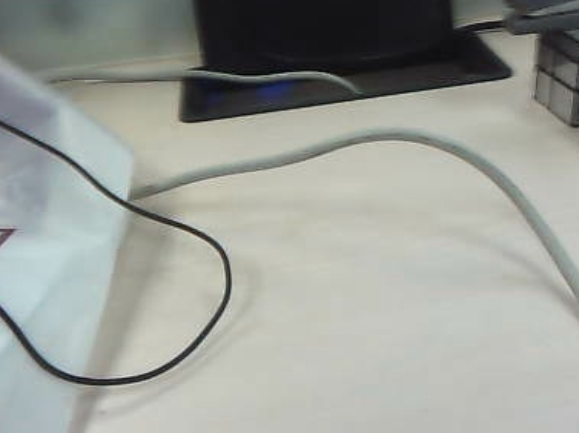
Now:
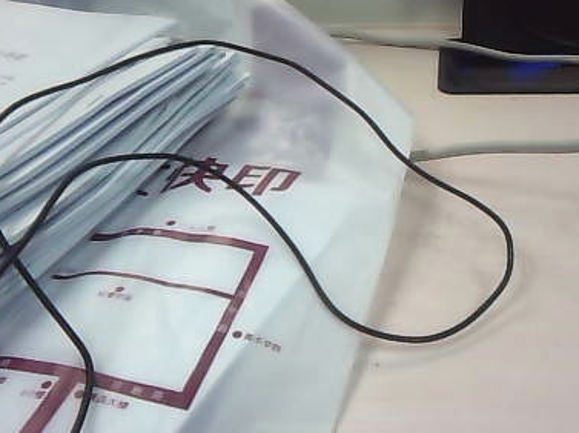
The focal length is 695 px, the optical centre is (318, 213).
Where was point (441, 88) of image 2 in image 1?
[181, 118]
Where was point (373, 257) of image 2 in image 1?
[93, 303]
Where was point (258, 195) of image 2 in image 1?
out of view
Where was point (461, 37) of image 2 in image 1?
[203, 65]
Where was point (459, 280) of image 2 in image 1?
[189, 308]
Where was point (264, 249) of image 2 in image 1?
out of view
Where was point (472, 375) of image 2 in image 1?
[195, 401]
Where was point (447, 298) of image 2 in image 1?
[176, 329]
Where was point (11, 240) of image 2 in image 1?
out of view
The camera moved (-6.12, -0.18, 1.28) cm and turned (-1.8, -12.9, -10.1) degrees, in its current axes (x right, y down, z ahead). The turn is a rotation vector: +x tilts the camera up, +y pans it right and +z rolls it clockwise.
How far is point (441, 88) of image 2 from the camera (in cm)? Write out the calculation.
In image 1: (181, 118)
Lens distortion: small
Without the rotation = (181, 118) rotated by (1.8, 12.9, 10.1) degrees = (359, 89)
Disparity in x = 359 - 441 = -82 px
Pixels from centre = 359 - 318 = 41 px
Depth = (focal length * move right - pixels from centre * move ahead) / disparity = (695 * (-6.12) - 41 * 1.28) / (-82) = (-4253.4 - 52.48) / (-82) = -4305.88 / (-82) = 52.5 cm
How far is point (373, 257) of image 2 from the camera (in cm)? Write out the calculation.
In image 1: (93, 303)
Lens distortion: small
Without the rotation = (93, 303) rotated by (1.8, 12.9, 10.1) degrees = (247, 252)
Disparity in x = 247 - 373 = -126 px
Pixels from centre = 247 - 318 = -71 px
Depth = (focal length * move right - pixels from centre * move ahead) / disparity = (695 * (-6.12) - (-71) * 1.28) / (-126) = (-4253.4 - (-90.88)) / (-126) = -4162.52 / (-126) = 33.0 cm
